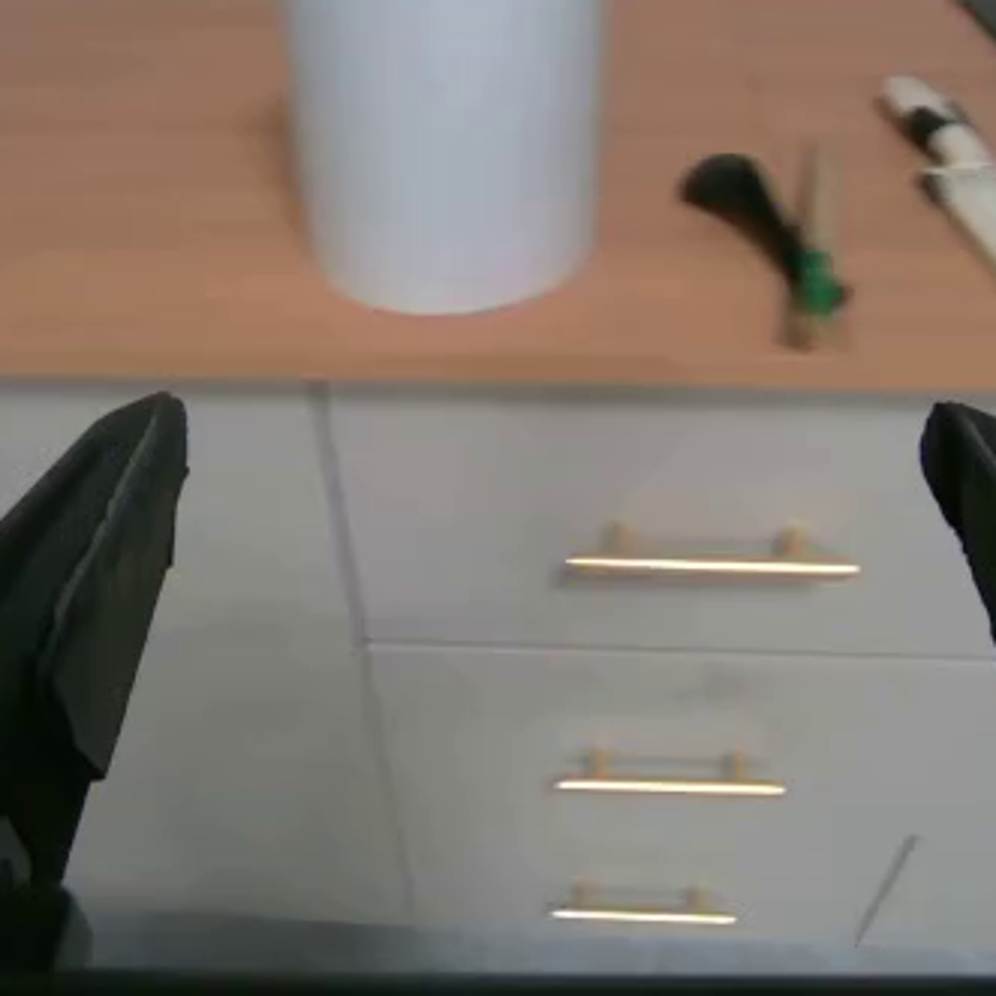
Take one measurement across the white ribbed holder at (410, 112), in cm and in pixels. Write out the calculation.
Actual span ≈ 13.6 cm
Edges: (293, 112), (597, 112)
Apparent span = 597 - 293 = 304 px
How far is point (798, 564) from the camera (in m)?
0.563
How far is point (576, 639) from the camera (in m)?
0.642
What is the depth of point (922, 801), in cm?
77.1
